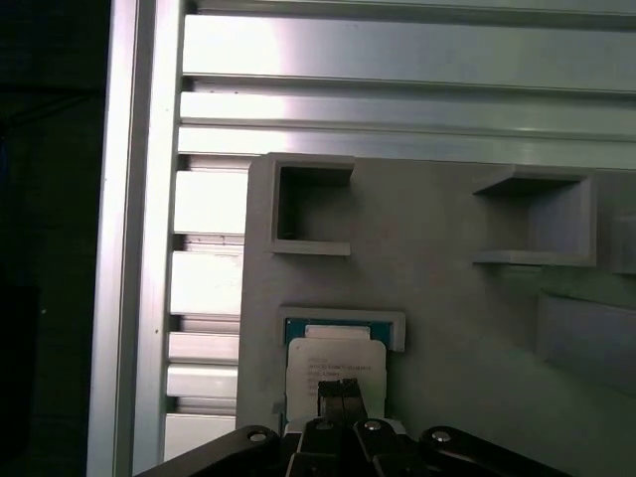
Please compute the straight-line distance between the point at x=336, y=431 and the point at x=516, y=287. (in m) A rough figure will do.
About 0.12 m.
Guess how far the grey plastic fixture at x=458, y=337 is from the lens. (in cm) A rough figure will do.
Somewhere near 19 cm.
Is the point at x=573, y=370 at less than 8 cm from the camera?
No
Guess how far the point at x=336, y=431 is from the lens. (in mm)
107 mm, roughly.
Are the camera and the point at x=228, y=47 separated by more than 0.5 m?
No
